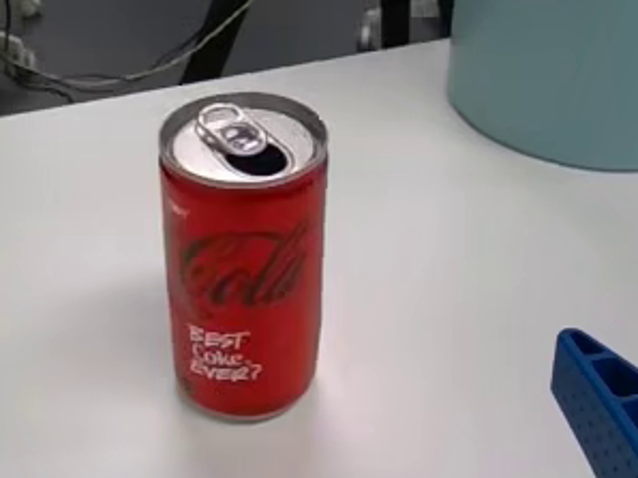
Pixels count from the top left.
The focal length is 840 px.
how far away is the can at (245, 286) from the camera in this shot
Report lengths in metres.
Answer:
0.253 metres, roughly.
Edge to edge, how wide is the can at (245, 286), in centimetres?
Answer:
About 4.9 centimetres.
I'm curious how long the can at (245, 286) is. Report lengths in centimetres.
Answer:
Approximately 11.0 centimetres.
